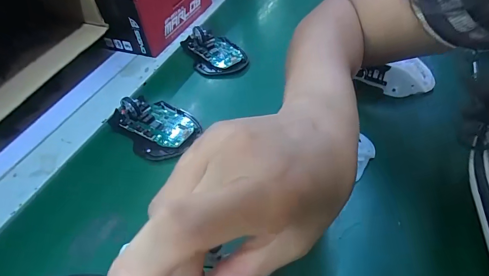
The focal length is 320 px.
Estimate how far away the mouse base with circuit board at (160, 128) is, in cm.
36.2
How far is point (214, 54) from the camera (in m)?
0.448
